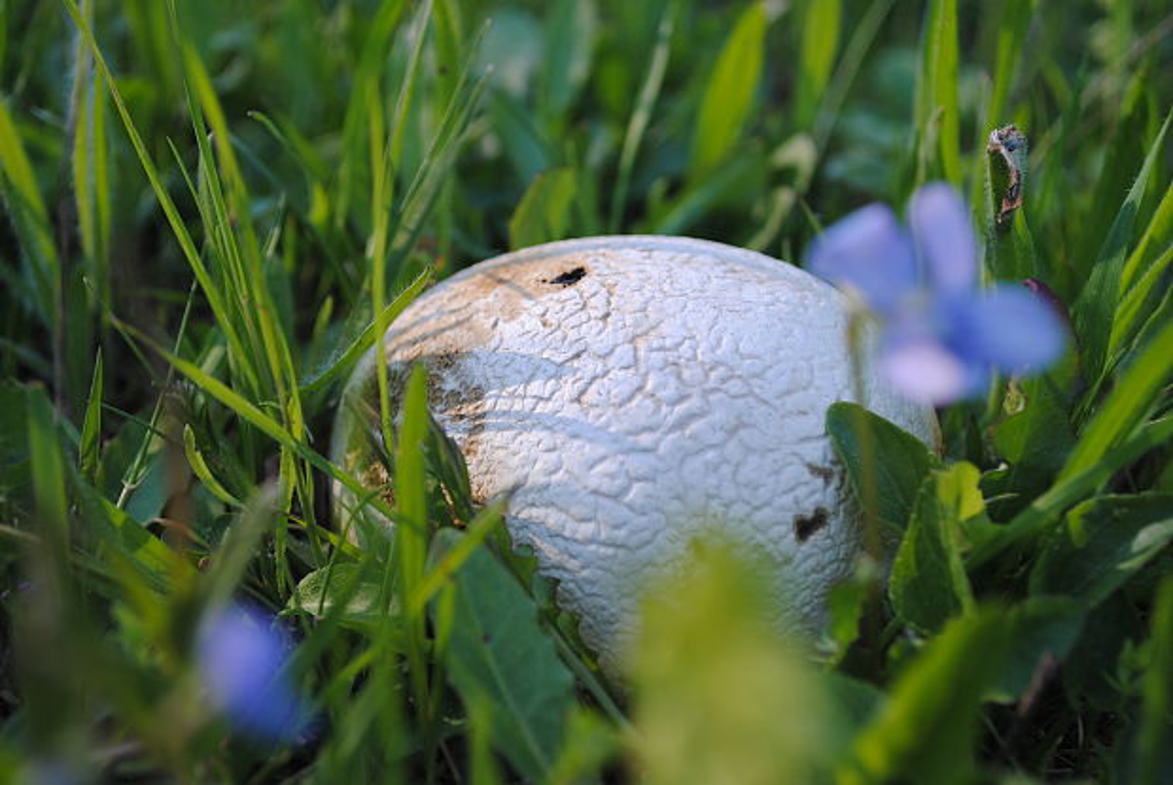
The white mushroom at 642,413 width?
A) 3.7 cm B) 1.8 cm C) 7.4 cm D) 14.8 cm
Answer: C
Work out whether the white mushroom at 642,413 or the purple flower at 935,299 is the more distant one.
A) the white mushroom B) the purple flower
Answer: A
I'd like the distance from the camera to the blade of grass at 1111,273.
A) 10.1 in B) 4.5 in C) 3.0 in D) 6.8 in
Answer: A
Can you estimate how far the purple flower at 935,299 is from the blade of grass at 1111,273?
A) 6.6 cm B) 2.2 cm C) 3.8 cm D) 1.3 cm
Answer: A
